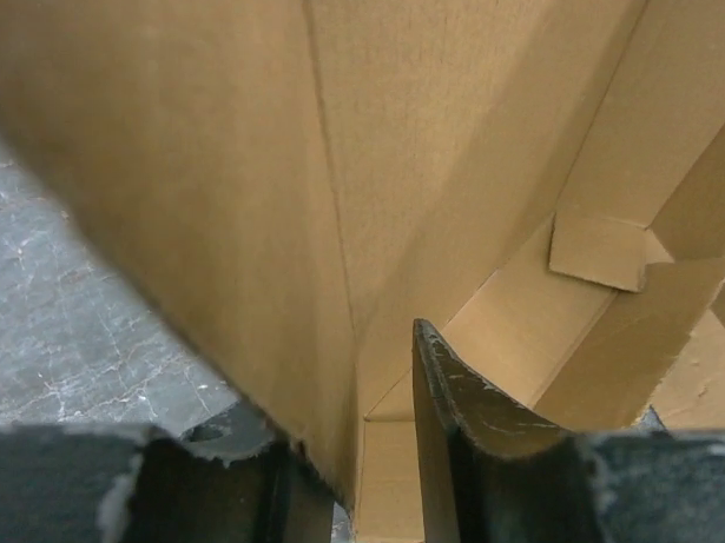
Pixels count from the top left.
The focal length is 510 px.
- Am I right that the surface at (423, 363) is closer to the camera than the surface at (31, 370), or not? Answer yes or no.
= Yes
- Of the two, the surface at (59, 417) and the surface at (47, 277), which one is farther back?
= surface at (47, 277)
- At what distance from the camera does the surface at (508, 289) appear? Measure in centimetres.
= 29.9
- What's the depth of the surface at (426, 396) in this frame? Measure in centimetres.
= 10.2
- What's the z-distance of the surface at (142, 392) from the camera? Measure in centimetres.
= 26.4
